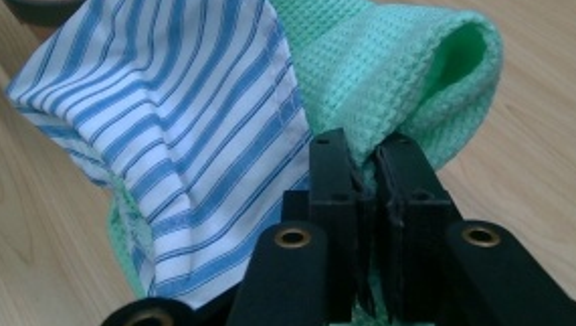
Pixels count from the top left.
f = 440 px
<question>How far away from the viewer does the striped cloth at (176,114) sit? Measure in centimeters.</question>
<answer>13.4 centimeters.</answer>
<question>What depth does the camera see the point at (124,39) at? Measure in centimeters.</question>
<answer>It's 13.7 centimeters away.</answer>
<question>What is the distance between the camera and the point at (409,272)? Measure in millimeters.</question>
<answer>Roughly 75 millimeters.</answer>
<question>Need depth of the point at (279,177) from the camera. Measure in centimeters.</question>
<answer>Approximately 11.1 centimeters.</answer>
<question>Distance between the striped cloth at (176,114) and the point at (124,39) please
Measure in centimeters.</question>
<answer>The distance is about 2.9 centimeters.</answer>
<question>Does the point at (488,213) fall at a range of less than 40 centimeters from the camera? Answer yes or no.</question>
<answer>Yes.</answer>
